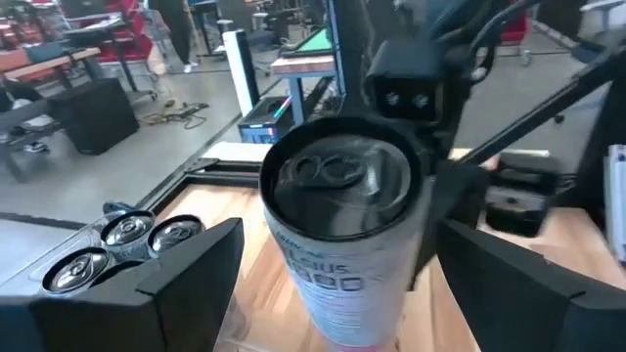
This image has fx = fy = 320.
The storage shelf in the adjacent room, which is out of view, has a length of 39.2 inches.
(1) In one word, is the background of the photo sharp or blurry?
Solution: Blurry
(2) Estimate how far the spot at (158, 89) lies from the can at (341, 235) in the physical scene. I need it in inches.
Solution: 182.6 inches.
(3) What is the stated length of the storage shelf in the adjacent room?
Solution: The stated length of the storage shelf is 39.2 inches.
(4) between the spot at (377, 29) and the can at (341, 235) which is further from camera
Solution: The spot at (377, 29).
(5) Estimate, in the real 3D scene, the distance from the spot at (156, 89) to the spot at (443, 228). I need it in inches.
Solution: 182.3 inches.
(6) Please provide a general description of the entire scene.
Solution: The photo shows a beverage can held upright between two dark gripper fingers above a light wooden surface. Several more cans stand in a clear container on the left, and black robotic equipment is visible behind the held can. The background is an indoor workspace with tables, chairs and a grey floor.
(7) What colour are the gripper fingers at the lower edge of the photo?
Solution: Dark grey or black.
